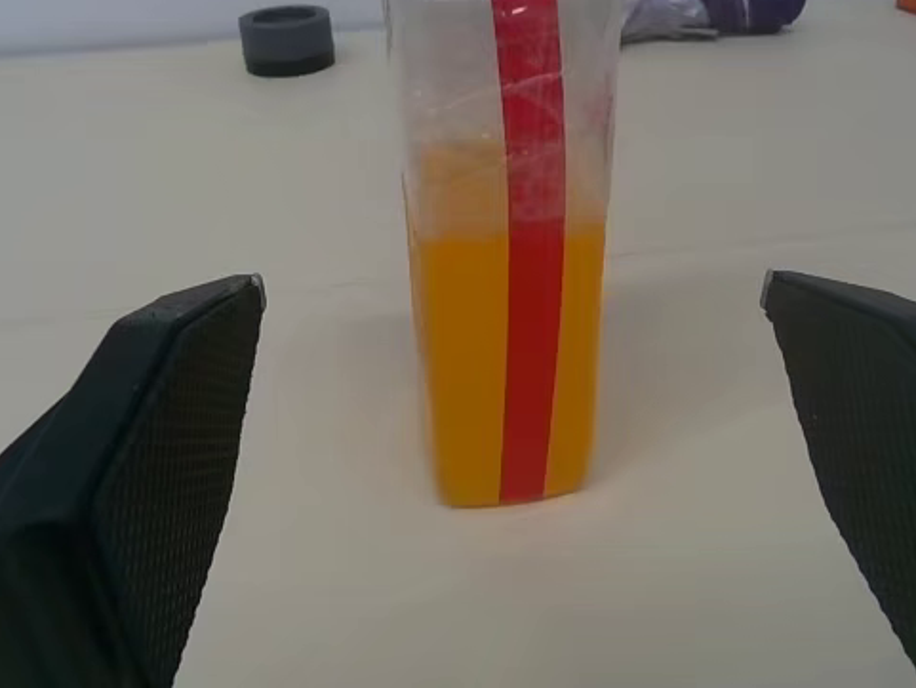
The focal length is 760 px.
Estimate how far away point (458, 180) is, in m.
0.15
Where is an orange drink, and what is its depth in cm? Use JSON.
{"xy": [499, 366], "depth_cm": 17.0}
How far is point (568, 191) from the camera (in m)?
0.15
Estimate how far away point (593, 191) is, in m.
0.15
